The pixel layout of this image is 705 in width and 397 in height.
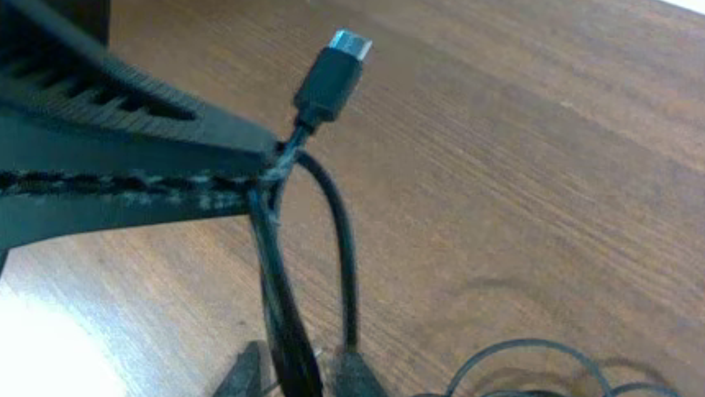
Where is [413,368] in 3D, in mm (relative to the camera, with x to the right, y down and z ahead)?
(43, 120, 390)

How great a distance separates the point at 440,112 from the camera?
0.484 meters

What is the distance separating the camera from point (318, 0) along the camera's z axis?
0.581 meters

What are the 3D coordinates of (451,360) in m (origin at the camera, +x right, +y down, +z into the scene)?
(0.069, 0.113, 0.387)

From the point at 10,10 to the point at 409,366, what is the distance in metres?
0.350

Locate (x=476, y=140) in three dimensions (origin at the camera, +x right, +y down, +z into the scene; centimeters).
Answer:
(10.5, -5.0, 46.5)

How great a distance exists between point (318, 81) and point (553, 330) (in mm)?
329

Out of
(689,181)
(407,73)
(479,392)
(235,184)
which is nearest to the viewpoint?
(235,184)

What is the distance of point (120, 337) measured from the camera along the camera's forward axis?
441 millimetres

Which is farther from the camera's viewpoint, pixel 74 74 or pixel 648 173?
pixel 648 173

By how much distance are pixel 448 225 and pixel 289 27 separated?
0.947 ft

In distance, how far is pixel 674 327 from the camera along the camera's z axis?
37.3cm

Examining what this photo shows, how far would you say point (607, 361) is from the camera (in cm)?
37.1

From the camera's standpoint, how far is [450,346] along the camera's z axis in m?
0.392

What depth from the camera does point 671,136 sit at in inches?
17.10

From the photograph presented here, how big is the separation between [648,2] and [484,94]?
173mm

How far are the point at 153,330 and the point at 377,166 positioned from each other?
0.237 meters

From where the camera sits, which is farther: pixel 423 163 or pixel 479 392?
pixel 423 163

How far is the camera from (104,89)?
0.315 ft

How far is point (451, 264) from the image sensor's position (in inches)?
16.49

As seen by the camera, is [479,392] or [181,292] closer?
[479,392]

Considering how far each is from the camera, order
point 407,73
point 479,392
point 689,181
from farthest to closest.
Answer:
point 407,73 > point 689,181 > point 479,392

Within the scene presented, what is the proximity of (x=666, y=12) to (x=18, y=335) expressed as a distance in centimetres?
64.9
